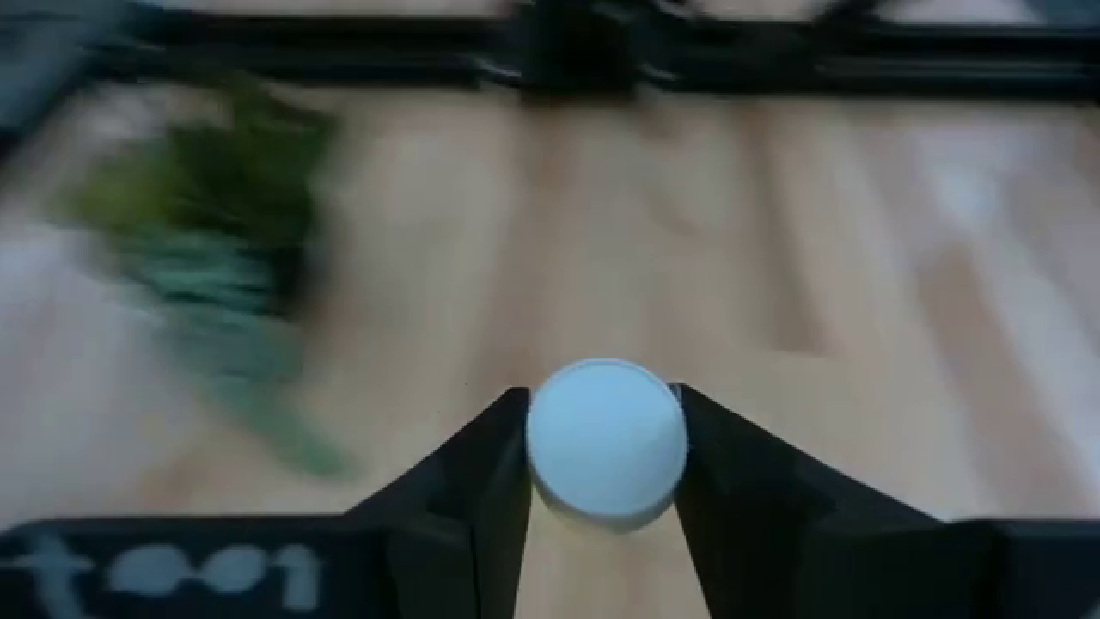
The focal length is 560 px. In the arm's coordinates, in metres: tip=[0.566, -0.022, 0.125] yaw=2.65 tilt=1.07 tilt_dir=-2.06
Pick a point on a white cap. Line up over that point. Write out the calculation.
White cap: pixel (605, 435)
Where the gripper would land: (606, 412)
Gap right in the image ≈ -0.002 m
Gap up in the image ≈ -0.013 m
Image right, in the arm's axes = (cos(yaw), sin(yaw)) = (cos(2.65), sin(2.65)) = (-0.882, 0.472)
Image up, in the arm's axes = (-sin(yaw), cos(yaw)) = (-0.472, -0.882)
Move = gap right × image right + gap up × image up = -0.002 × (-0.882, 0.472) + (-0.013) × (-0.472, -0.882) = (0.008, 0.011) m
New position = tip + move = (0.566, -0.022) + (0.008, 0.011) = (0.574, -0.011) m
Length of the move = √(0.008² + 0.011²) = 0.014 m
Already lined up (within 0.02 m)? 0.014 < 0.02, so yes
